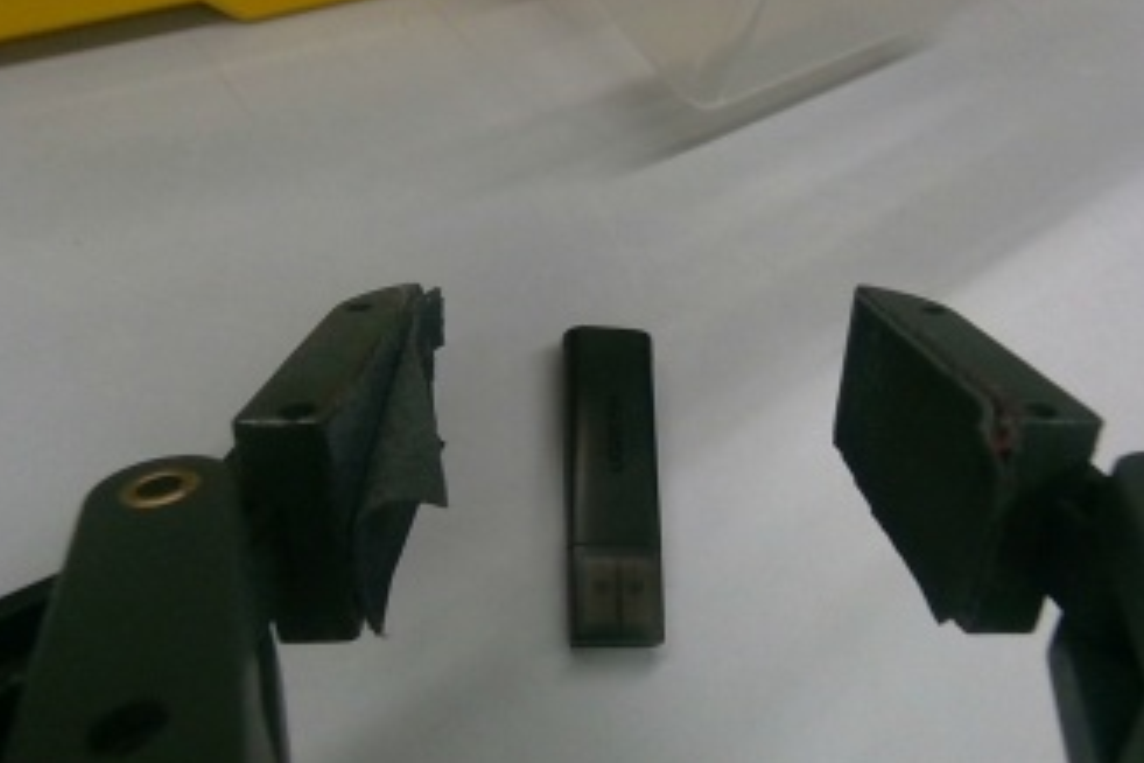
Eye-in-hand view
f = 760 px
The small black rectangular connector seen at 613,554 has a width of 1.6 centimetres.
From one end to the other, the small black rectangular connector seen at 613,554 is roughly 6.1 centimetres.
